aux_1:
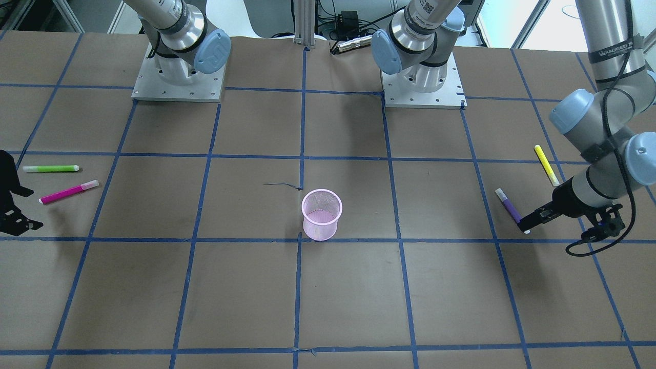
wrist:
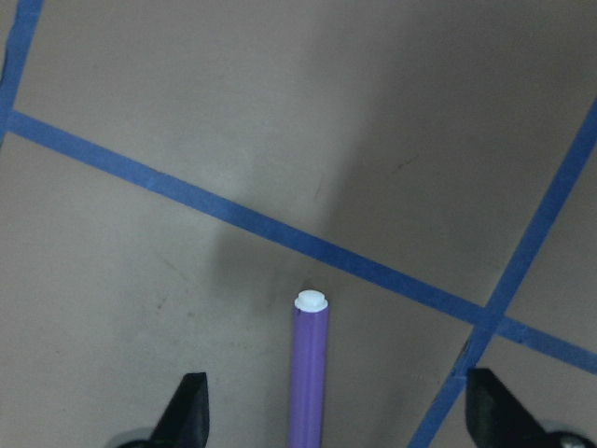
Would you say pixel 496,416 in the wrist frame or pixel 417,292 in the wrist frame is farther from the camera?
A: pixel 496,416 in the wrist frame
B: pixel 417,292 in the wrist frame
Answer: B
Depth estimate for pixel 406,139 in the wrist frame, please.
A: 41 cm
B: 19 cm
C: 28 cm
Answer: B
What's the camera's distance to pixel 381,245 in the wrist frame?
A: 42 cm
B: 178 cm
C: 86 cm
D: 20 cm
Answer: D
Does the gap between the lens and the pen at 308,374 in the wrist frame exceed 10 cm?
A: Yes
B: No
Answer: A
